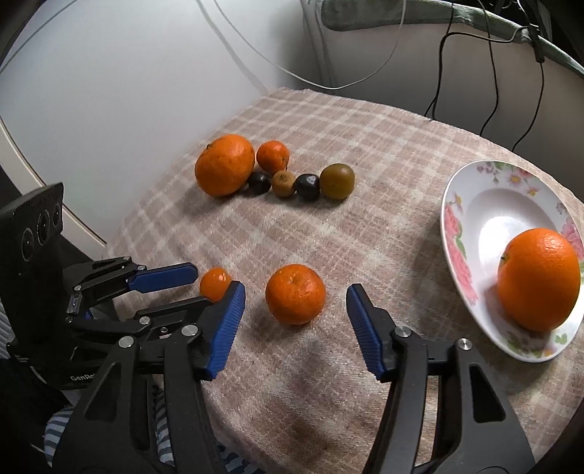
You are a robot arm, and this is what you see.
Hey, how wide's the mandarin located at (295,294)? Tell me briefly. Probably around 38 millimetres.
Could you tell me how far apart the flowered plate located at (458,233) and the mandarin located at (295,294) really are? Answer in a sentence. The distance is about 123 millimetres.
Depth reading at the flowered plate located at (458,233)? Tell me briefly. Maybe 131 millimetres.
